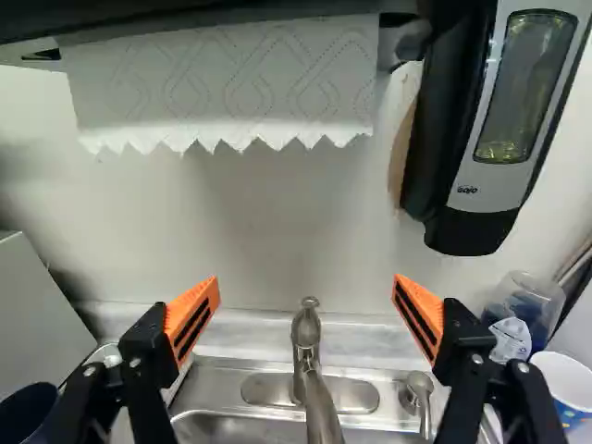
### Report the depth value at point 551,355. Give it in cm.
32.0cm.

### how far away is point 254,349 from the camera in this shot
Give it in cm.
Around 50.4cm.

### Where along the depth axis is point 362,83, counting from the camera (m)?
Around 0.125m.

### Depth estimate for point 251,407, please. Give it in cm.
Approximately 40.8cm.

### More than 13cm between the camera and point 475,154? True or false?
True

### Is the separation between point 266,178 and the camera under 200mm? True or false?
False

